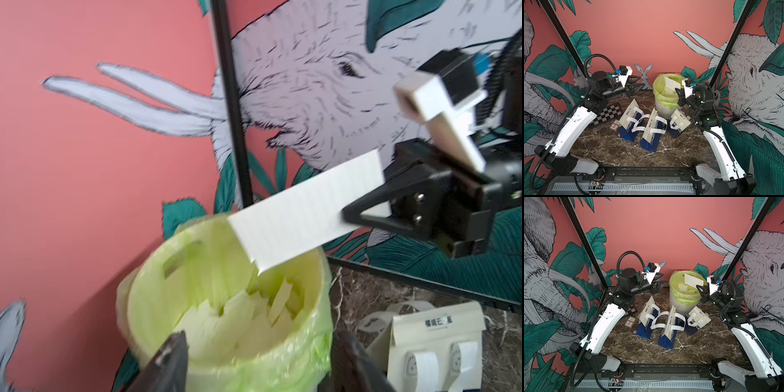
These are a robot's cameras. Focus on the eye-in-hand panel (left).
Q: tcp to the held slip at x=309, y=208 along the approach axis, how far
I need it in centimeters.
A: 15.6 cm
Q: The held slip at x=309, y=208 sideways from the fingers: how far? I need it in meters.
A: 0.048 m right
